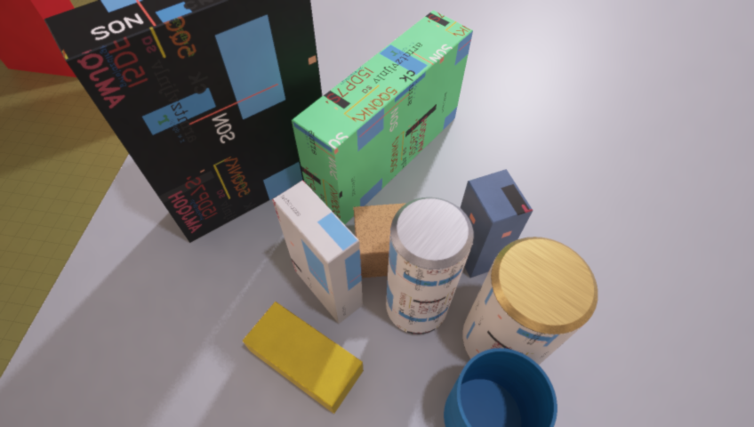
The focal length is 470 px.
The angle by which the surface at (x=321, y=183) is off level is 90°.
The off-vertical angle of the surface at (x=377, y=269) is 0°.
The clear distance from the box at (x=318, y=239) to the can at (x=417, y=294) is 2 cm.
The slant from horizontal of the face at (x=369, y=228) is 0°.
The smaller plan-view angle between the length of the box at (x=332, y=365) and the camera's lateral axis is 34°.
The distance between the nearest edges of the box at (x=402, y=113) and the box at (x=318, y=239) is 4 cm.
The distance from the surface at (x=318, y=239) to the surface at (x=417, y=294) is 8 cm.
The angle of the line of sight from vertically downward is 32°.
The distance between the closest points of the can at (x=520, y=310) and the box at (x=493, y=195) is 3 cm.
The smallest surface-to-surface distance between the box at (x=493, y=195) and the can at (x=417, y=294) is 3 cm.
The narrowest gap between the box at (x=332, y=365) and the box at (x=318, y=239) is 2 cm.
